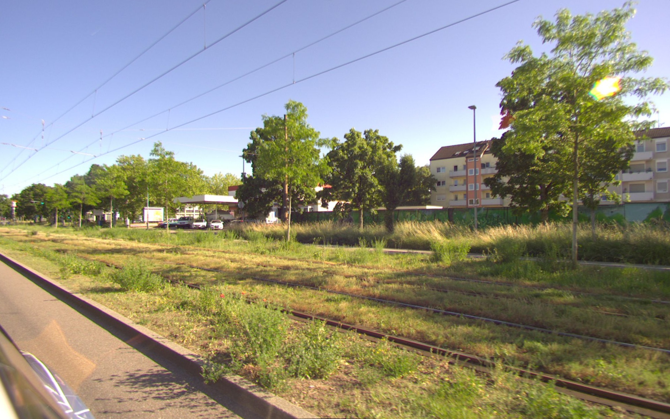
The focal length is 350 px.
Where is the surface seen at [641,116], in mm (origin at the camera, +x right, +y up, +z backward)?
(6493, 1857, -7256)

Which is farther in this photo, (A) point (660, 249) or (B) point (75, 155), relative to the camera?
(B) point (75, 155)

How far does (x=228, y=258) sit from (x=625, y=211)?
2395 centimetres

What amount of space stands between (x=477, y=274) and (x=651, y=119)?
4.82 m

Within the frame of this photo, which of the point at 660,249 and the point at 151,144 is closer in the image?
the point at 660,249

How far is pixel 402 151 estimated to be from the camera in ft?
107

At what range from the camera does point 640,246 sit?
13634mm

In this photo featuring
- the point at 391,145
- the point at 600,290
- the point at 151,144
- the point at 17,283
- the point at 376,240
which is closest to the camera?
the point at 600,290

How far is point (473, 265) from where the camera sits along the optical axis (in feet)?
32.5

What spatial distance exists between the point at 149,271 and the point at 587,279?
1126 cm

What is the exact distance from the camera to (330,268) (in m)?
10.9

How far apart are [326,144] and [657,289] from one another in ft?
36.9

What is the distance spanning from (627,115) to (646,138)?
60.5 inches

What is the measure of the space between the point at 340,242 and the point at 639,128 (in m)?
15.7

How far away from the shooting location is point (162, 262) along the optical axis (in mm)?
12236

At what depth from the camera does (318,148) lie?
15.1 m

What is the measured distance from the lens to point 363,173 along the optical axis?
28944 millimetres

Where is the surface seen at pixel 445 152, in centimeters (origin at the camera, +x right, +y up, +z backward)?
(2486, 1155, -7460)

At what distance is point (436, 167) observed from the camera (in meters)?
71.2

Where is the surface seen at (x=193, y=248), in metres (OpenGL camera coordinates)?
(-7.10, -2.03, -18.16)

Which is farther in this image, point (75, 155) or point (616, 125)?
point (75, 155)

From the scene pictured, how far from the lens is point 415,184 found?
2130 centimetres

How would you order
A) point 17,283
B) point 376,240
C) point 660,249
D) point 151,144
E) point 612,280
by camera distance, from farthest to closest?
point 151,144 → point 376,240 → point 660,249 → point 17,283 → point 612,280
